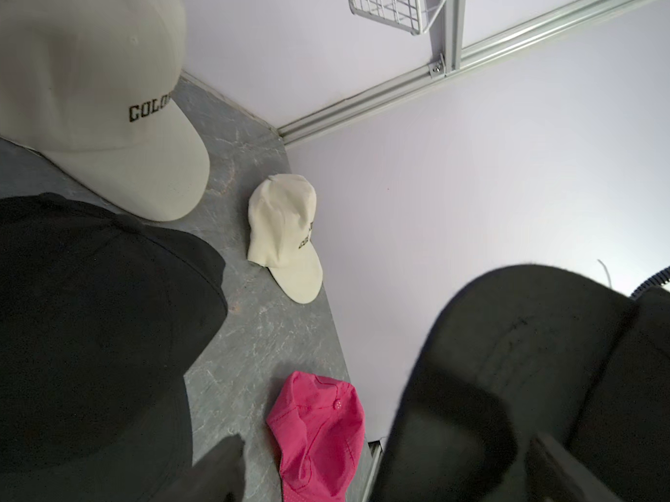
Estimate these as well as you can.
### If the pink cap seen at (317, 414) slid into the black cap seen at (68, 308), which way would the black cap seen at (68, 308) get knocked from the camera's view, left or right?
left

### Cropping in from just one edge, from which edge, bottom or top, would the black cap seen at (68, 308) survive longer than the pink cap seen at (317, 414)?
bottom

### If you average the pixel positions of the pink cap seen at (317, 414) and the black cap seen at (68, 308), is the result to the left or right of the pink cap seen at (317, 414)?
left

### If you slide a card upward over the picture from the bottom, which of the black cap seen at (68, 308) or the pink cap seen at (317, 414) disappears sooner?
the pink cap

